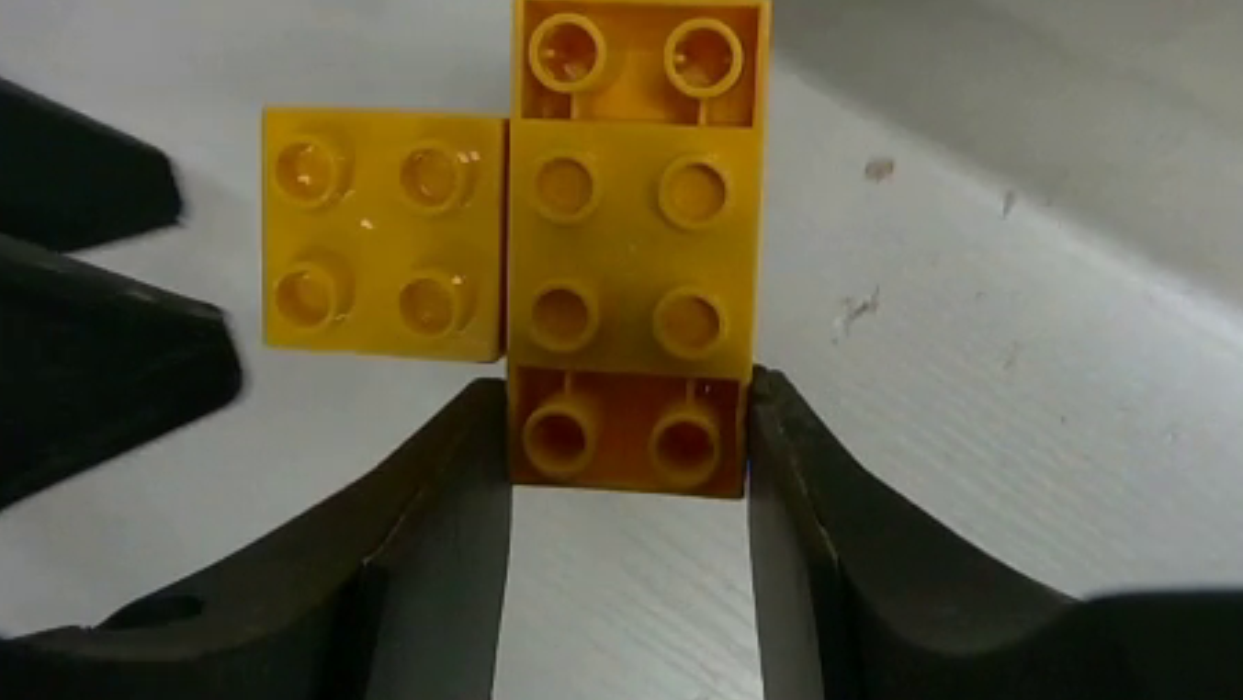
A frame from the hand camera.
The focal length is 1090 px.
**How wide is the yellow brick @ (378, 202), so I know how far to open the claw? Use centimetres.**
The yellow brick @ (378, 202): about 3.1cm.

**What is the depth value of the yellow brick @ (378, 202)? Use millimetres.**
Somewhere near 136mm.

